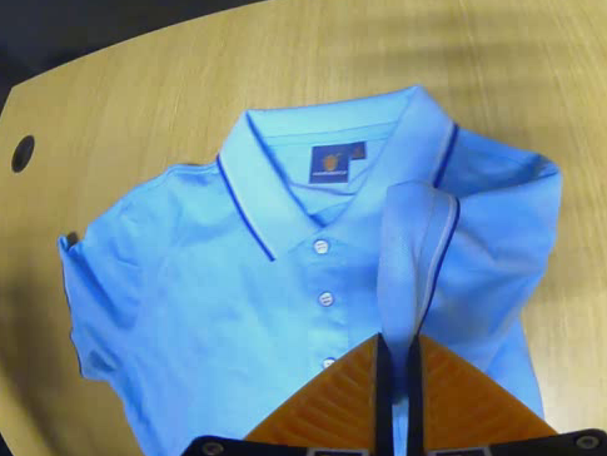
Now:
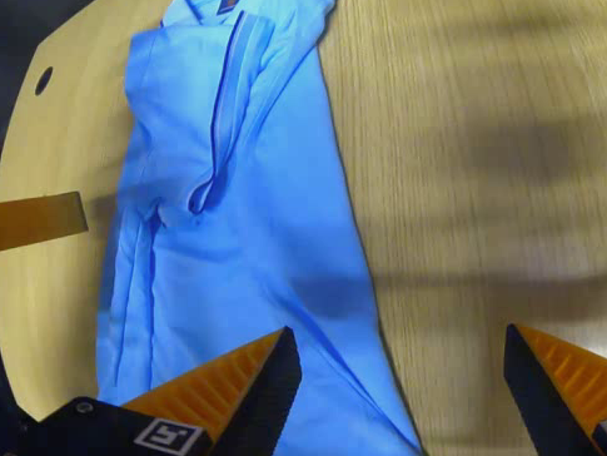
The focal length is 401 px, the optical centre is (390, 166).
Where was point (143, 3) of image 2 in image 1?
[170, 96]
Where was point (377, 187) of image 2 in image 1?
hidden
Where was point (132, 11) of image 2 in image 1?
[153, 103]
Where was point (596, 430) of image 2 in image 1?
on the gripper
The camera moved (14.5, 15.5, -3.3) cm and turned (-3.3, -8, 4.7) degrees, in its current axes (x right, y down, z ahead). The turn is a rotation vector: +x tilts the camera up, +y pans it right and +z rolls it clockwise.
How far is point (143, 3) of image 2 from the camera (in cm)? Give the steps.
Match in image 1: (170, 96)
Lens distortion: too large to triangulate
Depth ≈ 40.4 cm
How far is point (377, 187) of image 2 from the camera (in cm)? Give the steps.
Match in image 1: hidden, so can't triangulate
Depth ≈ 21.9 cm
